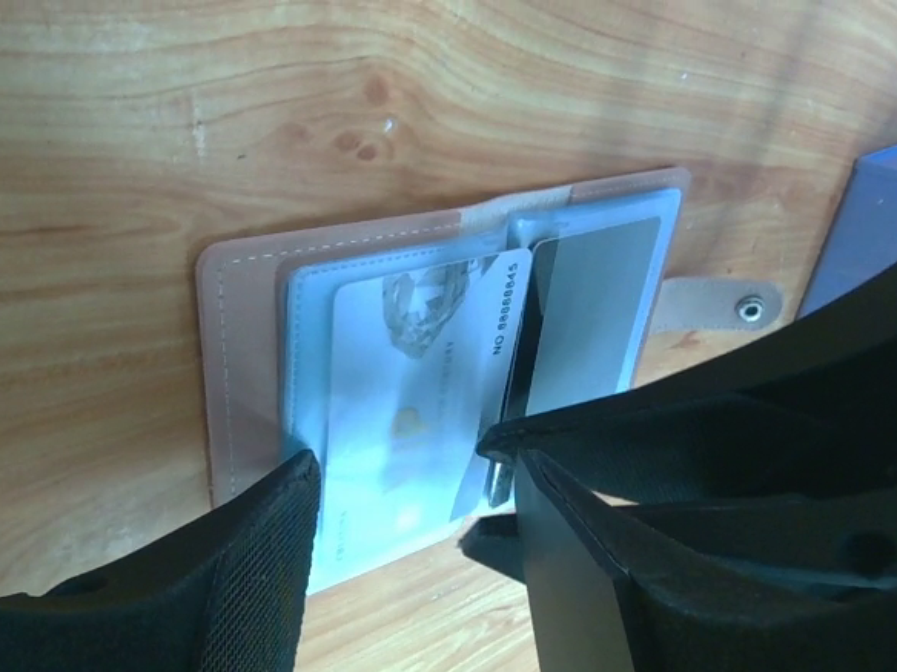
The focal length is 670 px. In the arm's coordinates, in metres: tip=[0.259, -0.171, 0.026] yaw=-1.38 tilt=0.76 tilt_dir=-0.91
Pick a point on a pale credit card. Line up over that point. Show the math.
Pale credit card: at (424, 322)
Spot straight below the gripper: (373, 426)
Offset right in the picture ~ 0.015 m
Offset up in the picture ~ 0.024 m
Picture right, in the arm's axes = (cos(yaw), sin(yaw)) = (cos(-1.38), sin(-1.38)) = (0.190, -0.982)
Picture up, in the arm's axes = (-sin(yaw), cos(yaw)) = (0.982, 0.190)
Move = offset right * picture right + offset up * picture up = 0.015 * (0.190, -0.982) + 0.024 * (0.982, 0.190) = (0.026, -0.010) m
Target = tip + move = (0.259, -0.171) + (0.026, -0.010) = (0.285, -0.181) m
Length of the move = sqrt(0.026**2 + (-0.010)**2) = 0.028 m
Lined up already (within 0.02 m)? 0.028 >= 0.02, so no
